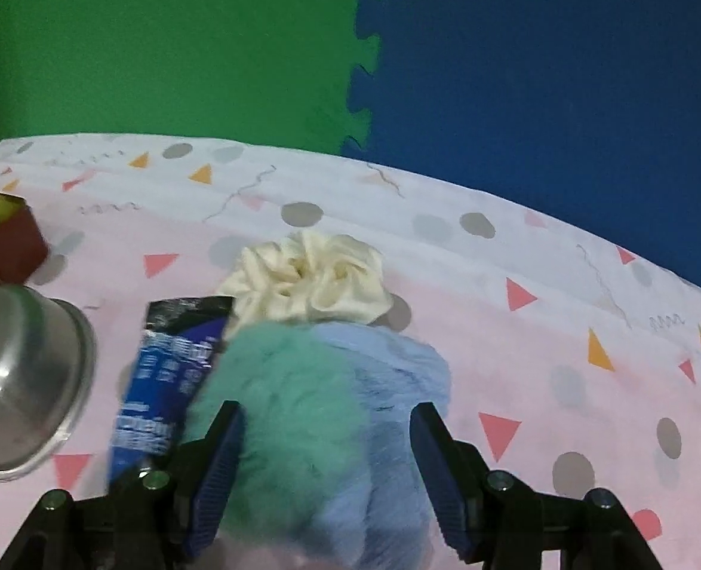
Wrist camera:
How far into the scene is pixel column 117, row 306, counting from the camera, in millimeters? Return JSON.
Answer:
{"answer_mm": 193}
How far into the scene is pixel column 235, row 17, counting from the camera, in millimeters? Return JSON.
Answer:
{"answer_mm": 268}
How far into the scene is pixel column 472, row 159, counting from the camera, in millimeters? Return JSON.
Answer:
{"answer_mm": 315}
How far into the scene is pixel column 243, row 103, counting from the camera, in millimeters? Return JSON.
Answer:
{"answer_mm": 329}
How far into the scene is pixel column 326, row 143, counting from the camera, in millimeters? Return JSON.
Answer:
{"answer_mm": 349}
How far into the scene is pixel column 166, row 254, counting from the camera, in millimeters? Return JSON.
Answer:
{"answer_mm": 228}
